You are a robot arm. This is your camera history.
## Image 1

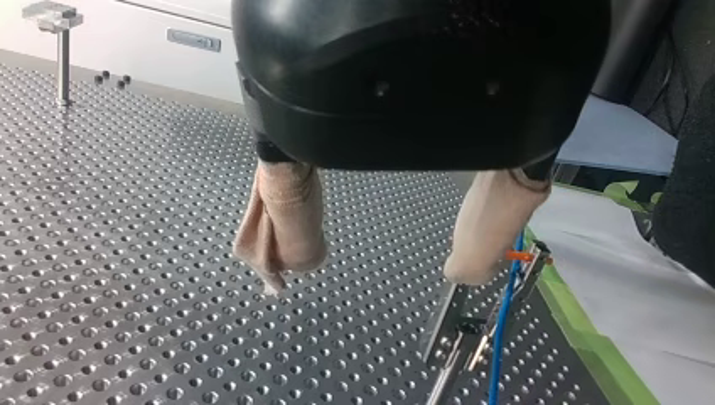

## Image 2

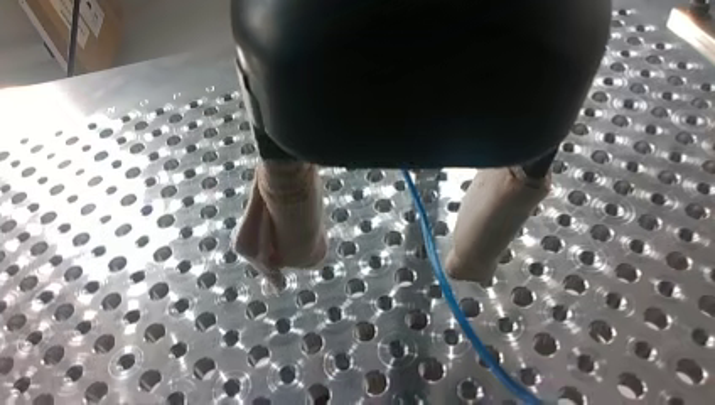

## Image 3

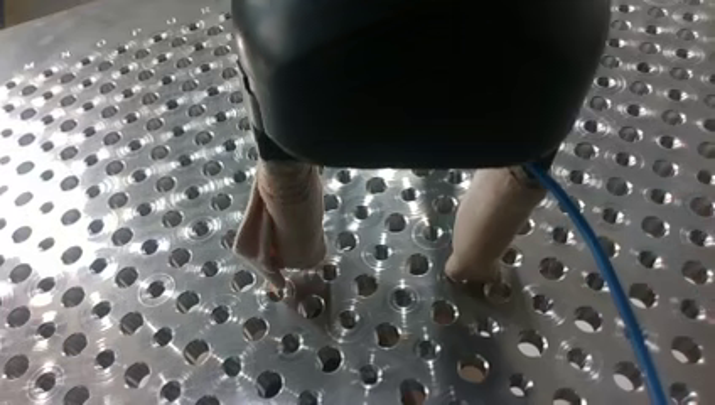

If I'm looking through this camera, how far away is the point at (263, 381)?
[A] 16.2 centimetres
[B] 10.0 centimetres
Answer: A
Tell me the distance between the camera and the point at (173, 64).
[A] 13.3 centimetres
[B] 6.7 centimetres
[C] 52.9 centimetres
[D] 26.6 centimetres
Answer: D
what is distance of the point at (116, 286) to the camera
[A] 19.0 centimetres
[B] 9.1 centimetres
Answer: A
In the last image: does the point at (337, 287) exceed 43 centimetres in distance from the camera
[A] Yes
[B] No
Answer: B
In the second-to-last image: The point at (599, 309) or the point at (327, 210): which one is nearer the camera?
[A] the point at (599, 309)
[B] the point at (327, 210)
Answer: A
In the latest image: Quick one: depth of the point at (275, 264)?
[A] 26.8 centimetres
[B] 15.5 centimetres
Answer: B
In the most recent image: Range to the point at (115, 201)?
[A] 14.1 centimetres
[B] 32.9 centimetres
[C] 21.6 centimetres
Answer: C
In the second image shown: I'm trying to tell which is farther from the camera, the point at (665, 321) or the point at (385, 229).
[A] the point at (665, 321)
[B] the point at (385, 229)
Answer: B
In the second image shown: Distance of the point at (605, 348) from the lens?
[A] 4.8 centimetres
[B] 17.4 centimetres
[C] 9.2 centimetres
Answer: B
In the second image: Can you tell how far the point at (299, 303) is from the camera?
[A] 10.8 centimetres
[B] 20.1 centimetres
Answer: B
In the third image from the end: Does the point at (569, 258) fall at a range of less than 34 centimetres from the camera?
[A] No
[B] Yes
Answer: A
